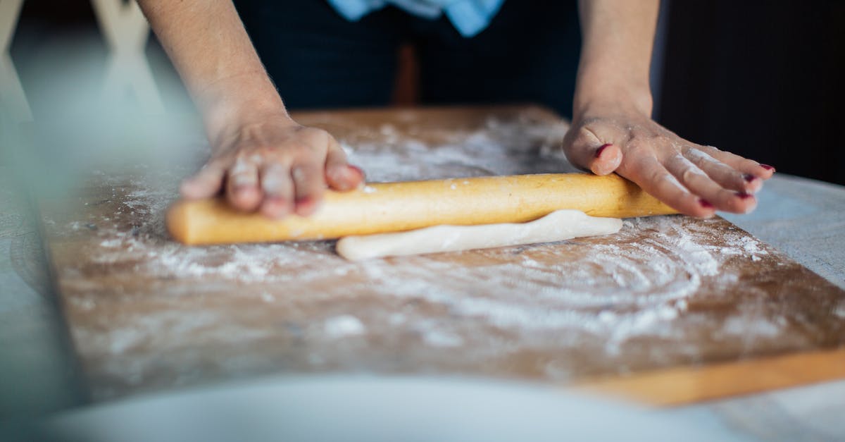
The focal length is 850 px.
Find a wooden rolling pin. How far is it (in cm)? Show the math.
Position in the image: (417, 207)
Edges: (167, 224), (670, 207)
Span in the image = √((670 − 167)² + (224 − 207)²) = 503 px
Actual span ≈ 41.7 cm
Depth = focal length × actual span ÷ span in the image = 850 × 41.7 ÷ 503 = 70.5 cm
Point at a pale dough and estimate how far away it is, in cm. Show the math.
Position in the image: (477, 235)
Edges: (337, 251), (621, 223)
Span in the image = √((621 − 337)² + (251 − 223)²) = 285 px
Actual span ≈ 23.3 cm
Depth = focal length × actual span ÷ span in the image = 850 × 23.3 ÷ 285 = 69.5 cm
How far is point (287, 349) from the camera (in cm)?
55.9
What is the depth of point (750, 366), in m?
0.555
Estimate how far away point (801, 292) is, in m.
0.643
